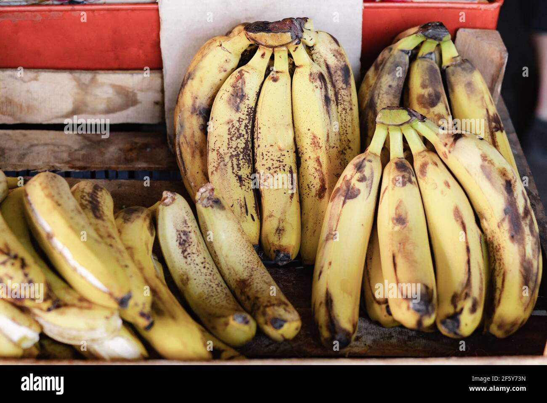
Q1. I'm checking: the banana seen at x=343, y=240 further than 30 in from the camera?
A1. nope

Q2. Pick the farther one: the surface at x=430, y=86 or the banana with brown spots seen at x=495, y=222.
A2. the surface at x=430, y=86

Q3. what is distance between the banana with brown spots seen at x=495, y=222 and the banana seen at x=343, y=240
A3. around 4.8 in

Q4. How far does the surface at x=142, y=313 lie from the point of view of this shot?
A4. around 22.0 in

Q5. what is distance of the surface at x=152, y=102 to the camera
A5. around 33.9 in

